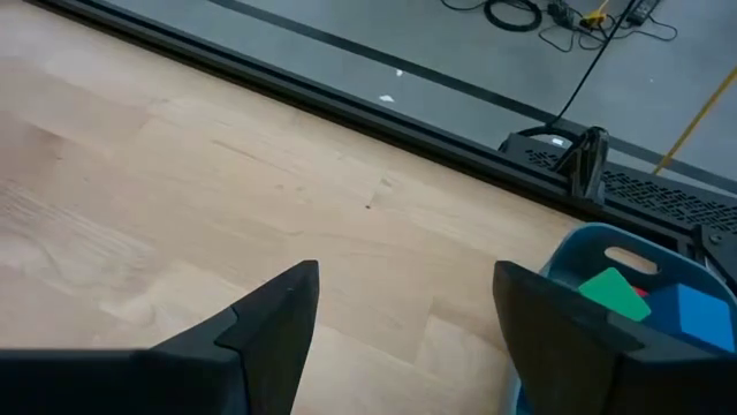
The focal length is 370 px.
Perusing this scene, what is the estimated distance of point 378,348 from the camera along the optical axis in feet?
0.768

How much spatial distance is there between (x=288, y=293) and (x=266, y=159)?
9.11 inches

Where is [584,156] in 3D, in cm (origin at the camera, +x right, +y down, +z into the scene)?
(17.2, -4.2, 29.9)

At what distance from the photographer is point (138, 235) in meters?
0.254

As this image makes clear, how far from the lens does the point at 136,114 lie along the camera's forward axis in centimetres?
30.5

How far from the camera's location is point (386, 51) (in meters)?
1.706

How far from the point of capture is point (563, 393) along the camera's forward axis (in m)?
0.072

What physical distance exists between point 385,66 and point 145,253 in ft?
5.150

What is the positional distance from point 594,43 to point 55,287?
7.673ft

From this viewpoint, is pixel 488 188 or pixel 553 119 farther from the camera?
pixel 553 119

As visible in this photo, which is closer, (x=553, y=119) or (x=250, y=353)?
(x=250, y=353)

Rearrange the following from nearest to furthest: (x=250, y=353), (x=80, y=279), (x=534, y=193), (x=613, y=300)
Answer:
1. (x=250, y=353)
2. (x=613, y=300)
3. (x=80, y=279)
4. (x=534, y=193)

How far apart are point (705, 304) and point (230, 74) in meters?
0.375

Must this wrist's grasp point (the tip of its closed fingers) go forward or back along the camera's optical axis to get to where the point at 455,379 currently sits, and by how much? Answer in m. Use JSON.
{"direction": "forward", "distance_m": 0.120}

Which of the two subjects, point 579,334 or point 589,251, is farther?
point 589,251

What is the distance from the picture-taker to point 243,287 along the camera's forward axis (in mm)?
244

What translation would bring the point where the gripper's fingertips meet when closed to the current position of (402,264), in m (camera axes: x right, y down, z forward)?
(0.011, 0.021, 0.155)

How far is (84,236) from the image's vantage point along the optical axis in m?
0.249

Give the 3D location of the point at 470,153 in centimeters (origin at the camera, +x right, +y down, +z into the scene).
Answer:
(8.0, -4.4, 29.9)

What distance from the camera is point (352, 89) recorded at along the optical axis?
1.561 metres

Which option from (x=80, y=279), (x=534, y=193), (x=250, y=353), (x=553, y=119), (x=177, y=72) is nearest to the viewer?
(x=250, y=353)

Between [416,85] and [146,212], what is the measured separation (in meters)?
1.493

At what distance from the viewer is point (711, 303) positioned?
0.204 m

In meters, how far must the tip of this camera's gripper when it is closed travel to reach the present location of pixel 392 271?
0.154

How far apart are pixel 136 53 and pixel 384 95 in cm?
129.8

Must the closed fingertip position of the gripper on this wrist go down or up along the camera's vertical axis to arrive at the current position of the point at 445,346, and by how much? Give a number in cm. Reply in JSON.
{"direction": "down", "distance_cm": 7.0}

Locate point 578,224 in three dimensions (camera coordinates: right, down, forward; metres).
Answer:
(0.166, 0.012, 0.297)
